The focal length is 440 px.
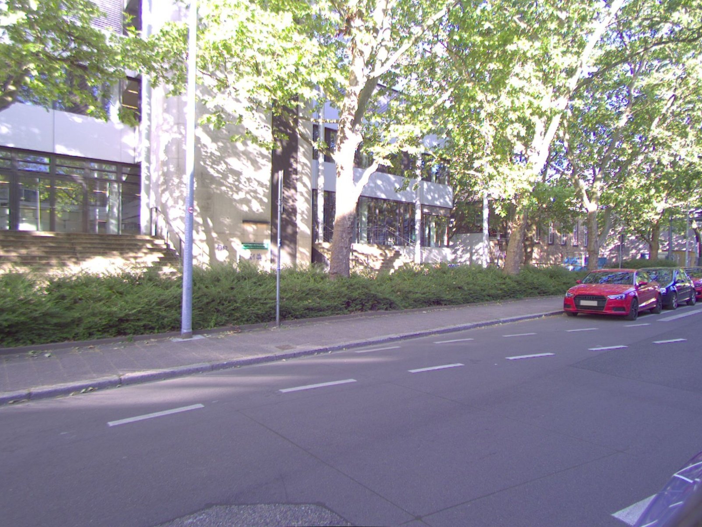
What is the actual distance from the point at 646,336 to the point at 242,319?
8352 mm

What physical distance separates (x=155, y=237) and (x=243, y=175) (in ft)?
13.5

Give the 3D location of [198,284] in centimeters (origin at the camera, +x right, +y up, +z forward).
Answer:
(-325, -43, 918)

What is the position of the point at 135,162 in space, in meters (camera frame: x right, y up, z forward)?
(-9.64, 4.33, 19.14)

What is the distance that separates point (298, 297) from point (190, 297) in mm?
2851

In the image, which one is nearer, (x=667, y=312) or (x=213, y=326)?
(x=213, y=326)

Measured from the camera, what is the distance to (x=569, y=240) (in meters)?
55.6

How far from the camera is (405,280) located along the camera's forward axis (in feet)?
43.5

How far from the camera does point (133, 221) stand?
21.2 m

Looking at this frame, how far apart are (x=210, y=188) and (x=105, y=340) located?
409 inches

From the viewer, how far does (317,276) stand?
11.7 m

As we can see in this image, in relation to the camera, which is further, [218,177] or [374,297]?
[218,177]

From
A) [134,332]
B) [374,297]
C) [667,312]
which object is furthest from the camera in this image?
[667,312]

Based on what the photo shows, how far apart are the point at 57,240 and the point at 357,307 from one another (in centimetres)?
987

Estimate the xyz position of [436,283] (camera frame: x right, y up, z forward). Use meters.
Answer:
(2.64, -0.59, 13.63)

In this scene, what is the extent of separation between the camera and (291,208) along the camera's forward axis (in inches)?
750

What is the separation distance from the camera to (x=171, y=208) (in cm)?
1632

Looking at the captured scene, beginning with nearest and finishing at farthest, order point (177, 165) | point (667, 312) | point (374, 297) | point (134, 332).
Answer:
point (134, 332) < point (374, 297) < point (667, 312) < point (177, 165)

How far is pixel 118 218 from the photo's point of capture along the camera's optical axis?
19.1m

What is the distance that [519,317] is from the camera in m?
12.3

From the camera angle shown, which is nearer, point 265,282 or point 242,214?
point 265,282

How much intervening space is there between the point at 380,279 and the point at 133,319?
7.83 meters

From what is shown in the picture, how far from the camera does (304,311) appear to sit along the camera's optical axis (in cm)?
999
